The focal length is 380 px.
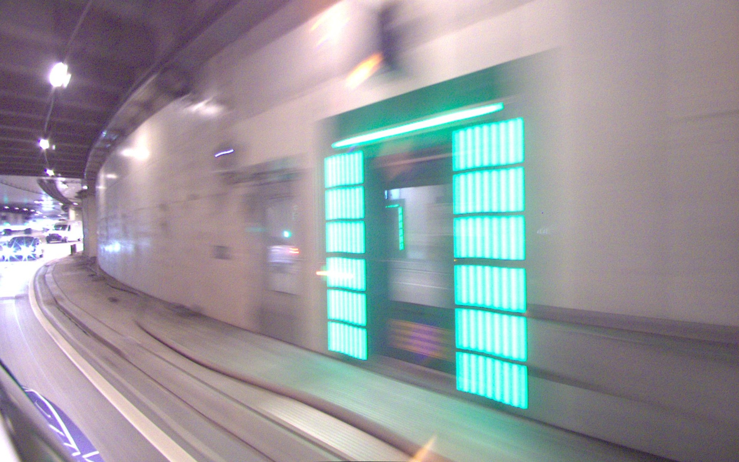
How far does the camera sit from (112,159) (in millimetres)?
12486

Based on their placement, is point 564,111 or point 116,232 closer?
point 564,111

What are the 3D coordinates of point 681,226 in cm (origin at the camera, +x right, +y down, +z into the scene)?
(185, -2, 223)

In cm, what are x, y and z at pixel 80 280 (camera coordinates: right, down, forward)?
(-980, 172, 1327)

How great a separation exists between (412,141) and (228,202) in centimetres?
350

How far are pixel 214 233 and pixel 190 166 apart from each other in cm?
150

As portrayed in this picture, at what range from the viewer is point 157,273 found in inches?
333

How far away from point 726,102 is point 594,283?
47.2 inches

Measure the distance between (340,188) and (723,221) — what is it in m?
3.05

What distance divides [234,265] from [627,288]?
491 centimetres

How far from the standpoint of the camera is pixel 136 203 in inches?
391

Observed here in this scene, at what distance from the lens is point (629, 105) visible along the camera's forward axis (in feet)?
7.82

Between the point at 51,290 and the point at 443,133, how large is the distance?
1254 cm

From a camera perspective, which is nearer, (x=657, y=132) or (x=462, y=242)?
(x=657, y=132)

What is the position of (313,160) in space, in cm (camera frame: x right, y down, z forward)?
(-58, -78, 446)

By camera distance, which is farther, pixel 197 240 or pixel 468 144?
pixel 197 240

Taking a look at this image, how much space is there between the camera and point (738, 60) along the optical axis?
6.77 ft

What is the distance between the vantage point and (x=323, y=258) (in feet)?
14.3

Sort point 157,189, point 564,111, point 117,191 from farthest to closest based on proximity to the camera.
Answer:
point 117,191, point 157,189, point 564,111

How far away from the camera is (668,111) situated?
7.42 ft

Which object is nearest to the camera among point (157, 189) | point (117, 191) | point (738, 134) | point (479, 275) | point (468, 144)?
point (738, 134)

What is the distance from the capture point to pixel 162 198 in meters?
8.16

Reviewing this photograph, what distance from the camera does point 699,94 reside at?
216 centimetres
